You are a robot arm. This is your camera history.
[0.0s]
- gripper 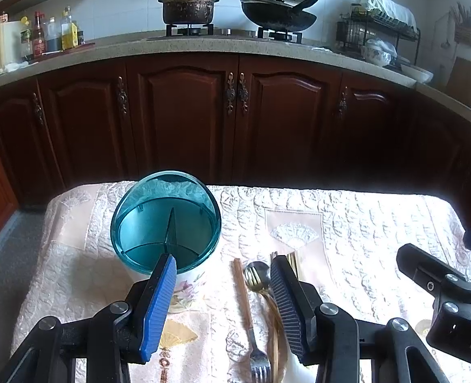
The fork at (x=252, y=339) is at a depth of 26.9cm.
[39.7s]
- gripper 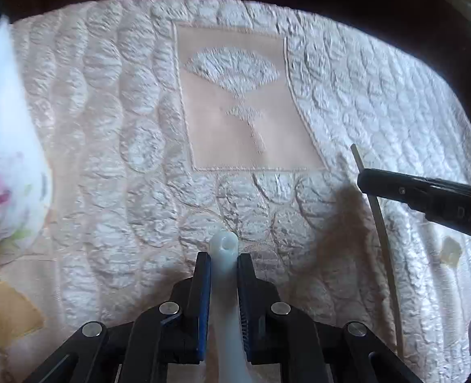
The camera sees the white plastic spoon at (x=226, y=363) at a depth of 10.6cm.
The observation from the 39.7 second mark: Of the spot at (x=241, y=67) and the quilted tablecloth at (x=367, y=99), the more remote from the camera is the quilted tablecloth at (x=367, y=99).
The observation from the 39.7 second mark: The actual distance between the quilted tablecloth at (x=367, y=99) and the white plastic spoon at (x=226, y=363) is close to 27.4cm.
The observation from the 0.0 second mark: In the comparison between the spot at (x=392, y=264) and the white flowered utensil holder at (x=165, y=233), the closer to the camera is the white flowered utensil holder at (x=165, y=233).
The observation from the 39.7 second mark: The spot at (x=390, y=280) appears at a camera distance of 15.6cm.
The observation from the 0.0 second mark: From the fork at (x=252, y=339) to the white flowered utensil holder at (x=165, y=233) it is 16.9cm.
